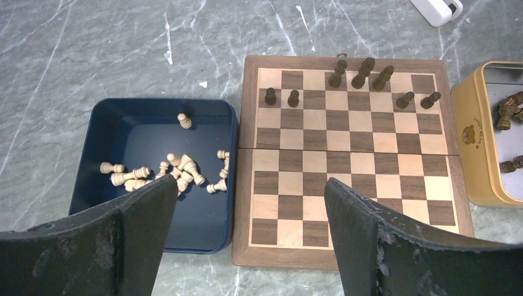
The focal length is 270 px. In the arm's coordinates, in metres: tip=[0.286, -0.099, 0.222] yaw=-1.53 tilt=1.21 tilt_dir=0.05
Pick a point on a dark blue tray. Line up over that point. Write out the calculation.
Dark blue tray: at (135, 131)
Spot straight below the gripper: (258, 212)
Offset right in the picture ≈ -0.181 m
Offset up in the picture ≈ 0.115 m
Picture right, in the arm's axes = (cos(yaw), sin(yaw)) = (cos(-1.53), sin(-1.53)) = (0.041, -0.999)
Picture up, in the arm's axes = (-sin(yaw), cos(yaw)) = (0.999, 0.041)
Move = offset right × picture right + offset up × picture up = -0.181 × (0.041, -0.999) + 0.115 × (0.999, 0.041) = (0.107, 0.186) m
Target = tip + move = (0.286, -0.099) + (0.107, 0.186) = (0.393, 0.087) m
Length of the move = √(0.107² + 0.186²) = 0.215 m
Lined up before moving (within 0.02 m)? 0.215 ≥ 0.02, so no
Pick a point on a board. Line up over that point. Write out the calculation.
Board: at (367, 143)
Spot straight below the gripper: (258, 212)
Offset right in the picture ≈ 0.143 m
Offset up in the picture ≈ 0.088 m
Picture right, in the arm's axes = (cos(yaw), sin(yaw)) = (cos(-1.53), sin(-1.53)) = (0.041, -0.999)
Picture up, in the arm's axes = (-sin(yaw), cos(yaw)) = (0.999, 0.041)
Move = offset right × picture right + offset up × picture up = 0.143 × (0.041, -0.999) + 0.088 × (0.999, 0.041) = (0.094, -0.139) m
Target = tip + move = (0.286, -0.099) + (0.094, -0.139) = (0.380, -0.238) m
Length of the move = √(0.094² + (-0.139)²) = 0.168 m
Lined up before moving (within 0.02 m)? 0.168 ≥ 0.02, so no
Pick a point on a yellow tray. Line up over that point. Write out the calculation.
Yellow tray: at (491, 146)
Spot straight below the gripper: (258, 212)
Offset right in the picture ≈ 0.279 m
Offset up in the picture ≈ 0.076 m
Picture right, in the arm's axes = (cos(yaw), sin(yaw)) = (cos(-1.53), sin(-1.53)) = (0.041, -0.999)
Picture up, in the arm's axes = (-sin(yaw), cos(yaw)) = (0.999, 0.041)
Move = offset right × picture right + offset up × picture up = 0.279 × (0.041, -0.999) + 0.076 × (0.999, 0.041) = (0.087, -0.276) m
Target = tip + move = (0.286, -0.099) + (0.087, -0.276) = (0.373, -0.375) m
Length of the move = √(0.087² + (-0.276)²) = 0.289 m
Lined up before moving (within 0.02 m)? 0.289 ≥ 0.02, so no
